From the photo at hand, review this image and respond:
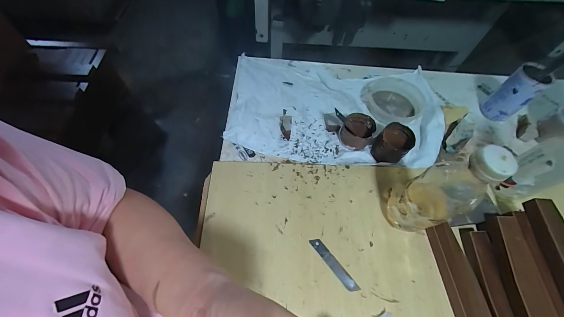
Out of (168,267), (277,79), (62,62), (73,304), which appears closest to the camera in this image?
(73,304)

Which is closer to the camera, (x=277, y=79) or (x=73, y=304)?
(x=73, y=304)

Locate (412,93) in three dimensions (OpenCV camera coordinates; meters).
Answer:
(0.345, -0.173, 0.667)

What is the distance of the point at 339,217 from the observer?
0.446m

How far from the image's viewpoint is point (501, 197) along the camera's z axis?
47.9 centimetres

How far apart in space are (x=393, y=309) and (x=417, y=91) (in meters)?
0.532

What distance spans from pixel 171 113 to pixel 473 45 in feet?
6.361

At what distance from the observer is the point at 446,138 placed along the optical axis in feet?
1.820

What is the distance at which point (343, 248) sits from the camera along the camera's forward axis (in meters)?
0.421

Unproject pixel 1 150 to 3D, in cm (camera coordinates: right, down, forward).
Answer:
(-19.8, -0.5, 17.8)

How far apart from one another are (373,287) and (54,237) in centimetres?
40.3

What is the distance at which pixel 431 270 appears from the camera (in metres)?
0.415

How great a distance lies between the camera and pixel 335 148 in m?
0.536

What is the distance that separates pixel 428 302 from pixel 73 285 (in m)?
0.451

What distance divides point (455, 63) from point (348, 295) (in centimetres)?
185.2

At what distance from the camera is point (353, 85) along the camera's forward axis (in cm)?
64.1

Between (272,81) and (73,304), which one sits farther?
(272,81)

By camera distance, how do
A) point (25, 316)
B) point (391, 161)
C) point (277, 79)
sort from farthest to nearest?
1. point (277, 79)
2. point (391, 161)
3. point (25, 316)

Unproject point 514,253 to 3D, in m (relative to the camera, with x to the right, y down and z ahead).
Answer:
(0.365, 0.150, 0.394)

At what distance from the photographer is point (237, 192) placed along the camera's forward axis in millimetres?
458

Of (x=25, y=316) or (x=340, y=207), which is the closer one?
(x=25, y=316)

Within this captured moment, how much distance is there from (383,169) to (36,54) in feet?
5.595

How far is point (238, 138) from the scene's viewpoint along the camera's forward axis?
20.53 inches
